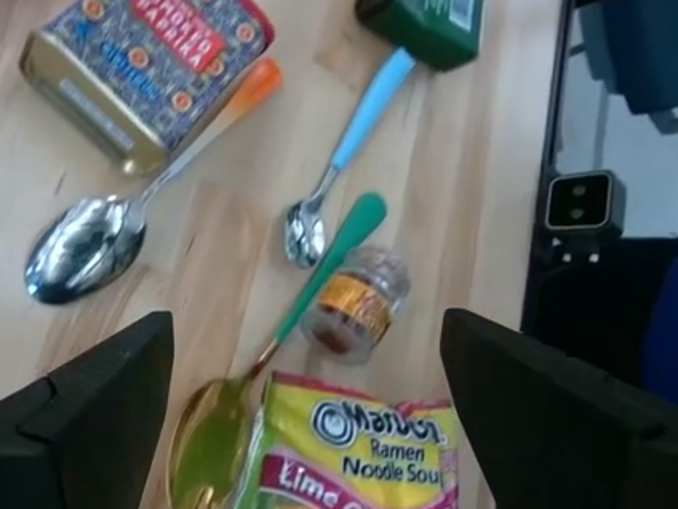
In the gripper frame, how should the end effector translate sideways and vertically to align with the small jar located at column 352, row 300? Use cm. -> Right 3.2 centimeters, down 5.8 centimeters.
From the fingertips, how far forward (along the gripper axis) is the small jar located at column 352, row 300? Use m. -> 0.130 meters.
